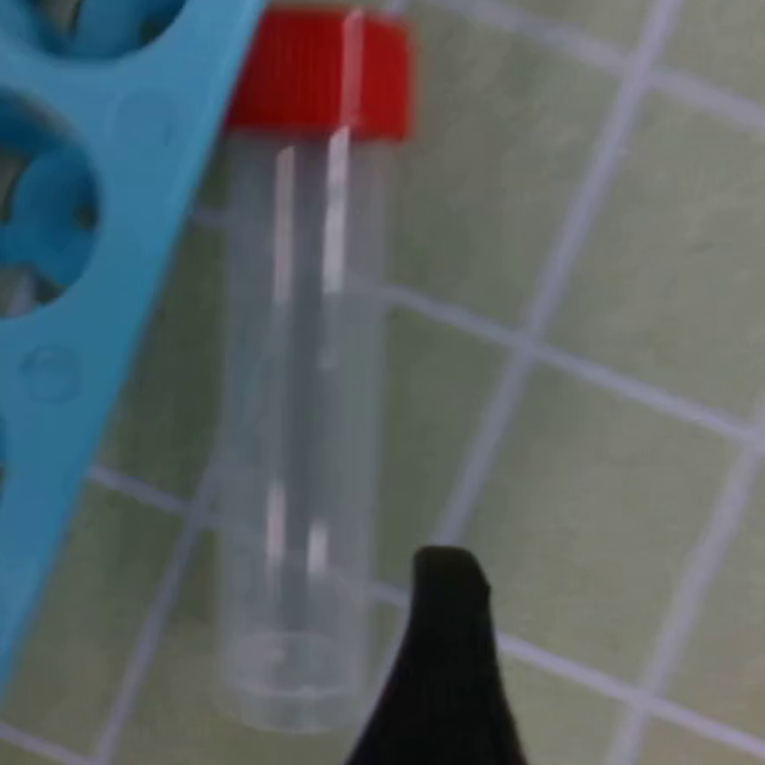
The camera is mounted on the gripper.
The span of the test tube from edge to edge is 1.0 inches.
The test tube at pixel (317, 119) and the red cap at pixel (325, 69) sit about 0.3 inches from each other.
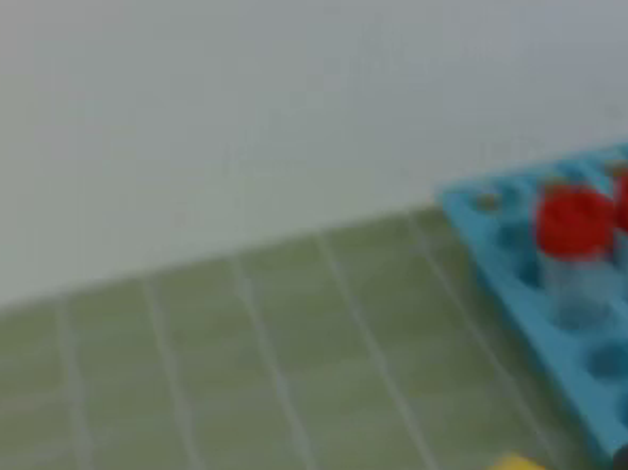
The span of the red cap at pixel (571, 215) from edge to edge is 1.1 inches.
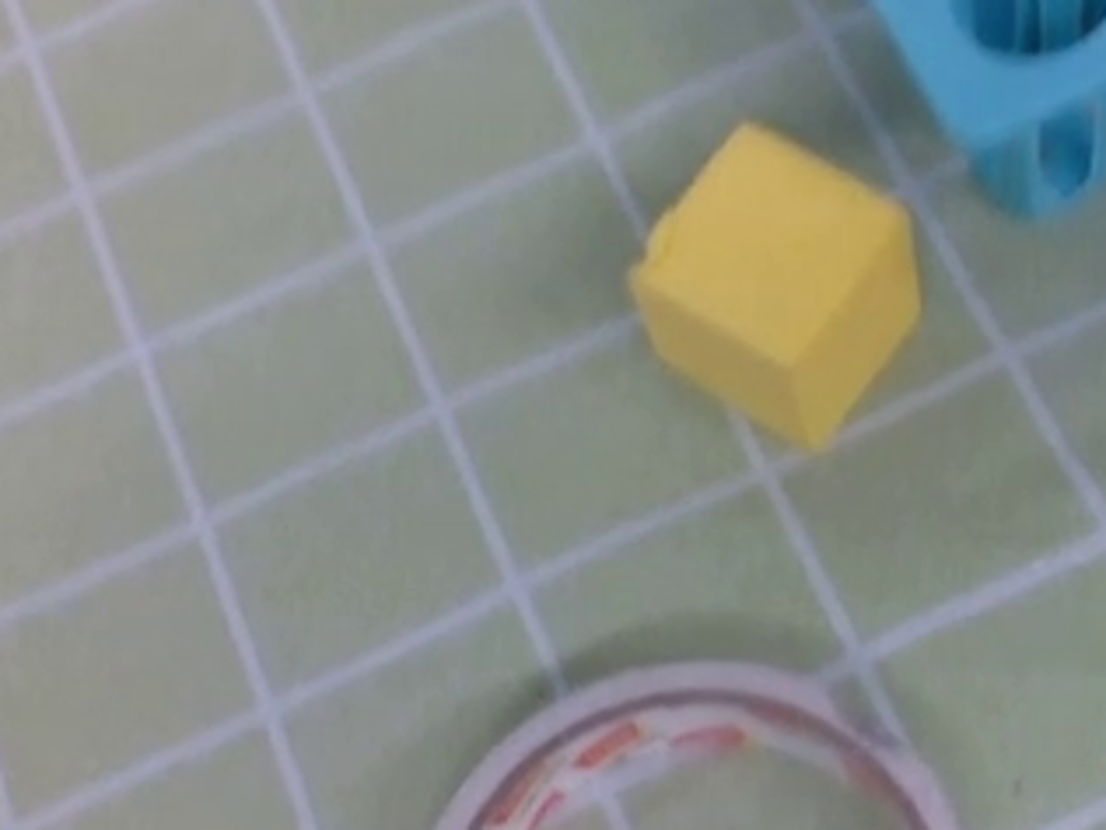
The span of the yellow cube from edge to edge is 1.9 inches.
